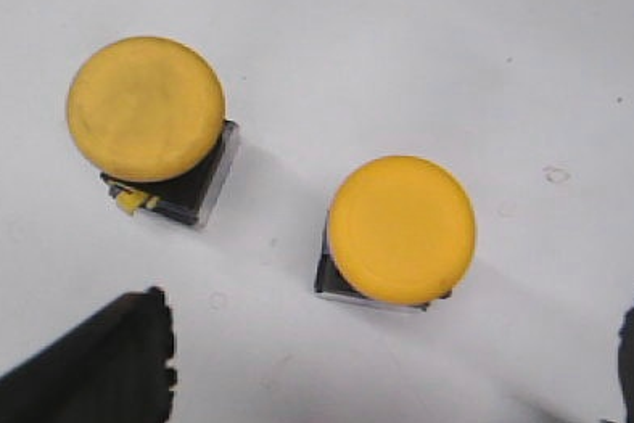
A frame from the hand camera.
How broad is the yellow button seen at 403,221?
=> 3.8 centimeters
